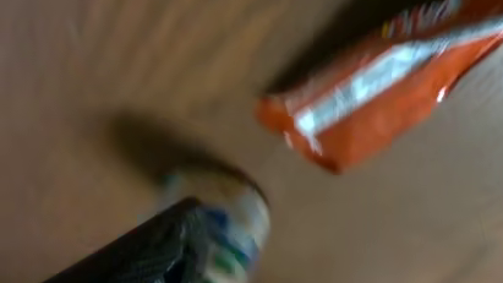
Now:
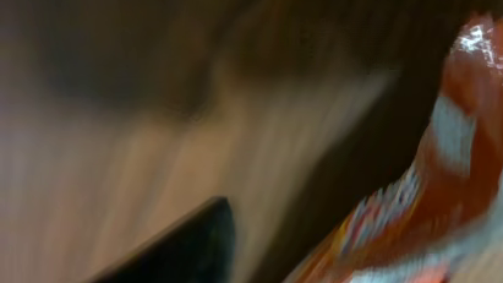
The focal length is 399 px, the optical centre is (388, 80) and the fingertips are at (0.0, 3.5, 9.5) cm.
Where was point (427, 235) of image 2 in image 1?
[466, 21]
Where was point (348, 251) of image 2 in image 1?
[391, 37]
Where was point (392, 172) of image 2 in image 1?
out of view
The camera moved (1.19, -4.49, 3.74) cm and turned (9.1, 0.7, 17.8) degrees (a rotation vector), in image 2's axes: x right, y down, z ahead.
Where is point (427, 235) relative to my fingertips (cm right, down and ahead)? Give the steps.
Match in image 1: (466, 21)
Lens distortion: small
Without the rotation = (466, 21) rotated by (-9.1, -0.7, -17.8) degrees = (448, 64)
Shift in y = 64 - 235 = -171 px
Pixels from centre = 64 - 80 = -16 px
Depth = (focal length * move down - pixels from centre * move ahead) / shift = (399 * (-4.49) - (-16) * 3.74) / (-171) = (-1791.51 - (-59.84)) / (-171) = -1731.67 / (-171) = 10.1 cm
Right of the camera = (x - centre x) * depth / focal length = (427 - 388) * 10.1 / 399 = 1.0 cm
Down from the camera = (y - centre y) * depth / focal length = (235 - 80) * 10.1 / 399 = 3.9 cm
From the fingertips = (right, down, depth) - fingertips = (1.0, 3.9, 10.1) - (0.0, 3.5, 9.5) = (1.0, 0.4, 0.6) cm
Between the fingers? yes
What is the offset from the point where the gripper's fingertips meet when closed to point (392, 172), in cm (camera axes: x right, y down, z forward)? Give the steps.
Match in image 1: out of view, so can't triangulate
Estimated depth ~ 12.7 cm
Right of the camera = (x - centre x) * depth / focal length = (392 - 388) * 12.7 / 399 = 0.1 cm
Down from the camera = (y - centre y) * depth / focal length = (172 - 80) * 12.7 / 399 = 2.9 cm
From the fingertips = (right, down, depth) - fingertips = (0.1, 2.9, 12.7) - (0.0, 3.5, 9.5) = (0.1, -0.6, 3.2) cm
Between the fingers? no
